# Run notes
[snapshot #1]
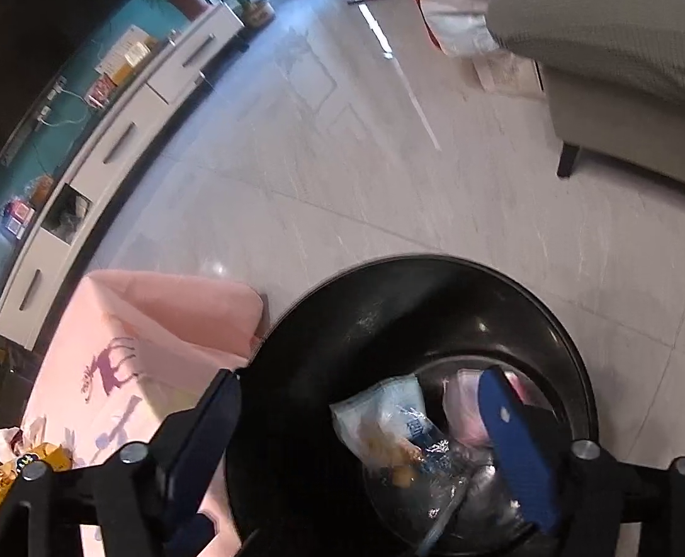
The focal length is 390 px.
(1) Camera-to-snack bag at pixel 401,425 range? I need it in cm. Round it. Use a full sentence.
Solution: From the lens, the snack bag at pixel 401,425 is about 30 cm away.
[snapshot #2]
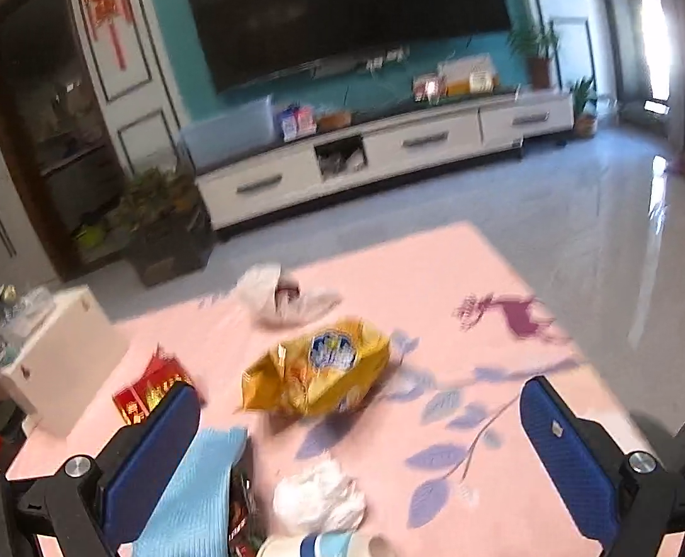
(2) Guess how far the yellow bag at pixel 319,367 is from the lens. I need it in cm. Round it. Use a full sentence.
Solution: Measured from the camera, the yellow bag at pixel 319,367 is 32 cm away.
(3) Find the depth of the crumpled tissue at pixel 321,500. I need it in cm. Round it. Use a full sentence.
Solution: The distance from the camera to the crumpled tissue at pixel 321,500 is 24 cm.
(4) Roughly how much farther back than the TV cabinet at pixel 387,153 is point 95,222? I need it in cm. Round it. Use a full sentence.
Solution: The difference in camera distance, point 95,222 minus the TV cabinet at pixel 387,153, is 113 cm.
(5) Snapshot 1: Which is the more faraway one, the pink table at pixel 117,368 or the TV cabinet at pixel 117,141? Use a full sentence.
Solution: Of the two, the pink table at pixel 117,368 and the TV cabinet at pixel 117,141, the farther is the TV cabinet.
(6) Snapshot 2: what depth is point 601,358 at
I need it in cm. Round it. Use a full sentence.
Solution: Point 601,358 is at a depth of 73 cm.
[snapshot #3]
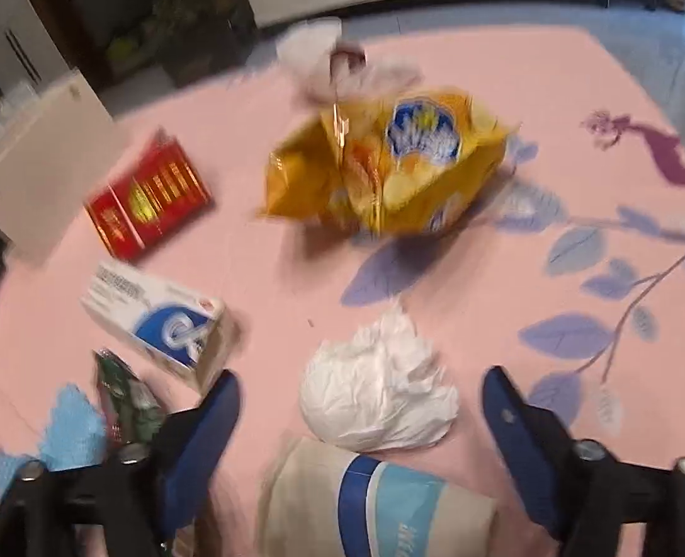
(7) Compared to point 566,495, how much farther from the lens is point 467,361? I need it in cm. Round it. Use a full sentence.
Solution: Along the depth axis, point 467,361 lies beyond point 566,495 by 11 cm.
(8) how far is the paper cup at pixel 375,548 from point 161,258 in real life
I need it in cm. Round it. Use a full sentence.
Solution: From point 161,258 to the paper cup at pixel 375,548 it is 24 cm.
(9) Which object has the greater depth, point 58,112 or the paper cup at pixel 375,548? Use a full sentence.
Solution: Seen from the camera, of point 58,112 and the paper cup at pixel 375,548 the further one is point 58,112.
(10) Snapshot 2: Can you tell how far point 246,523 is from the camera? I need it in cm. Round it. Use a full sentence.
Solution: The camera is separated from point 246,523 by 25 cm.
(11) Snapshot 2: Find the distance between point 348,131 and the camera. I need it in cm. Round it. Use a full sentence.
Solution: Looking through the camera, point 348,131 is about 175 cm away.
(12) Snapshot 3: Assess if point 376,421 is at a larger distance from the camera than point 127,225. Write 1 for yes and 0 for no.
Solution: 0
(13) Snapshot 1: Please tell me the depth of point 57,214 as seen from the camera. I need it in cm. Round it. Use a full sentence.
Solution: The estimated depth of point 57,214 from the camera is 148 cm.
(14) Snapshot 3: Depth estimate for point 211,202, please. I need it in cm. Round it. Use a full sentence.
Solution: In camera coordinates, point 211,202 has a depth of 29 cm.
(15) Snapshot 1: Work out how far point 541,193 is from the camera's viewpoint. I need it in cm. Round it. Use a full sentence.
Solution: The distance from the camera to point 541,193 is 64 cm.
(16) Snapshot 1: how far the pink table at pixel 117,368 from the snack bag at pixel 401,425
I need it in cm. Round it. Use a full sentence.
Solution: The real-world distance between the pink table at pixel 117,368 and the snack bag at pixel 401,425 is approximately 29 cm.
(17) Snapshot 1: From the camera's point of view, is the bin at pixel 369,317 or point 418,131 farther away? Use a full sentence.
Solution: Between point 418,131 and the bin at pixel 369,317, the one lying at greater depth is point 418,131.
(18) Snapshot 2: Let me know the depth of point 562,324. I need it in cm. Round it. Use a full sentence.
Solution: Along the camera's viewing axis, point 562,324 is 86 cm out.
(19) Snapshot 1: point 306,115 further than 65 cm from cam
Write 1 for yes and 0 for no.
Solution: 1
